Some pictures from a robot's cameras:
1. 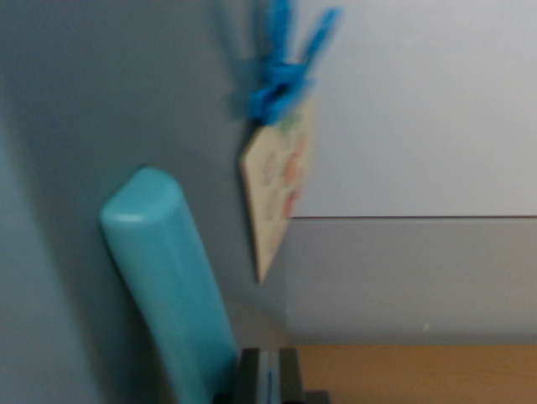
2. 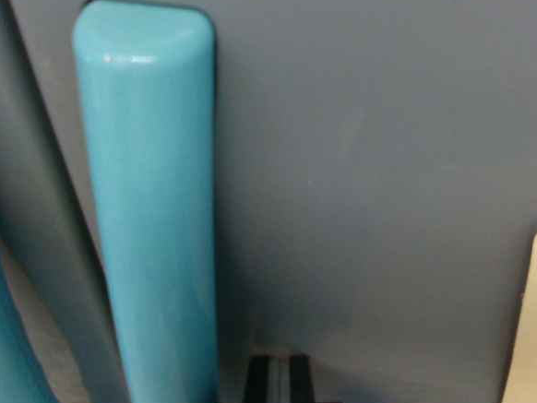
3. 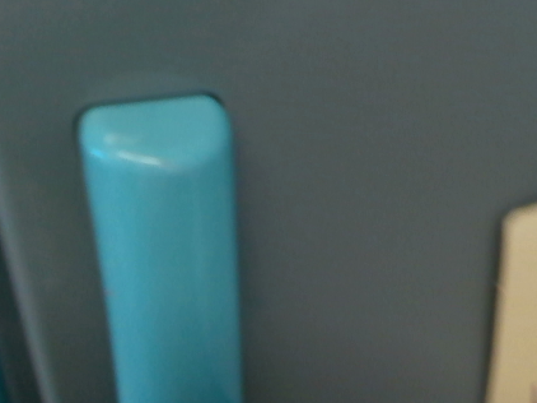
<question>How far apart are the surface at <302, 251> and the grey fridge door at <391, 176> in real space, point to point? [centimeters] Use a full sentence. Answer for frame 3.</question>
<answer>The grey fridge door at <391, 176> lies at a distance from the surface at <302, 251> of about 2.1 cm.</answer>
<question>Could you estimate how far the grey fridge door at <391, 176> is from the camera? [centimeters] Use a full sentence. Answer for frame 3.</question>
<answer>The distance between the camera and the grey fridge door at <391, 176> comes out to 13.7 cm.</answer>
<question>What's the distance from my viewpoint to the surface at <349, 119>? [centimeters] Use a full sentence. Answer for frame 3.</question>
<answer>The surface at <349, 119> appears at a camera distance of 12.8 cm.</answer>
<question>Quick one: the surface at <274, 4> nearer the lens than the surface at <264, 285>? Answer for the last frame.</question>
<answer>yes</answer>
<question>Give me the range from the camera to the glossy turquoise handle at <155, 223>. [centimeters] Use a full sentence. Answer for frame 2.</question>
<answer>Along the camera's viewing axis, the glossy turquoise handle at <155, 223> is 11.0 cm out.</answer>
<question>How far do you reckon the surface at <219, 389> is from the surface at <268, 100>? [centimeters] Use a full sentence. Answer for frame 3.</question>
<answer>The real-world distance between the surface at <219, 389> and the surface at <268, 100> is approximately 5.0 cm.</answer>
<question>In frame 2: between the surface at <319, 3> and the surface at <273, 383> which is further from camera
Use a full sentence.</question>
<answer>Comparing the surface at <273, 383> and the surface at <319, 3>, the more distant object is the surface at <273, 383>.</answer>
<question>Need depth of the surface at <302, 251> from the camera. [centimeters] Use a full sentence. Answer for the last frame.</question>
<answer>The surface at <302, 251> sits 14.1 cm from the camera.</answer>
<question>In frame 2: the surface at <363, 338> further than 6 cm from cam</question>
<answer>yes</answer>
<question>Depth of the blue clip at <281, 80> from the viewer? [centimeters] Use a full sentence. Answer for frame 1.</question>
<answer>In camera coordinates, the blue clip at <281, 80> has a depth of 17.0 cm.</answer>
